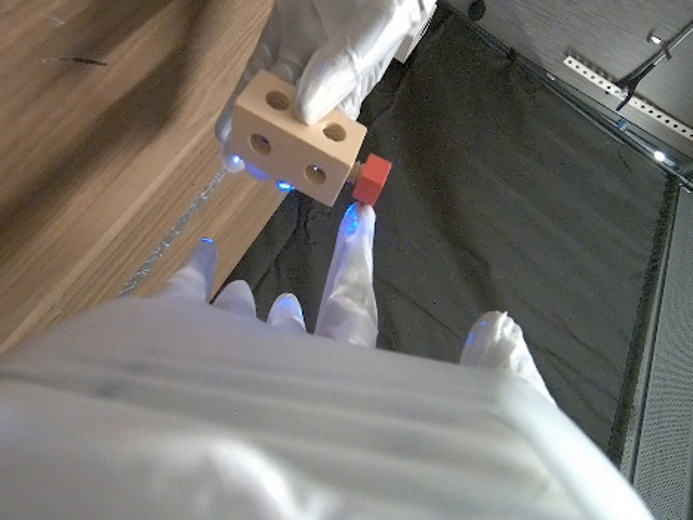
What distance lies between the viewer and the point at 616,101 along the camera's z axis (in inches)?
76.94

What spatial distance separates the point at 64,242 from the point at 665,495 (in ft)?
5.540

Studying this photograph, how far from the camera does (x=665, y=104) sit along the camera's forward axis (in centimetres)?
188.4

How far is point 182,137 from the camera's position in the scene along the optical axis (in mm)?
285

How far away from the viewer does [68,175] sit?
19.7 cm

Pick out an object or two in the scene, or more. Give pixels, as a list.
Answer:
- wooden block [296,140]
- screw [375,178]

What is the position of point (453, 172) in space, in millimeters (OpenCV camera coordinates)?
(249, -191, 815)

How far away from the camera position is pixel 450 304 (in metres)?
0.706

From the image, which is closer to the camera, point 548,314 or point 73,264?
point 73,264

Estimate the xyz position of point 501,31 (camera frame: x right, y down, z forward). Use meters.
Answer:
(0.836, -1.157, 1.933)

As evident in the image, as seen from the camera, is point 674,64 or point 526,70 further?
point 674,64

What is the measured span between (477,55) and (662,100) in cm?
156.2

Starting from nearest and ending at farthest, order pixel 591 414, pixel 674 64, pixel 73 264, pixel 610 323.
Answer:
1. pixel 73 264
2. pixel 591 414
3. pixel 610 323
4. pixel 674 64

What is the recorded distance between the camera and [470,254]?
0.756 meters

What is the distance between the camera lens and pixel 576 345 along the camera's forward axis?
0.759m

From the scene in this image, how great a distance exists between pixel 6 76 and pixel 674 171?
4.649 feet

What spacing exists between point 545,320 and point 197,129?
2.509 feet

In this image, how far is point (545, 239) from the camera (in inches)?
32.51
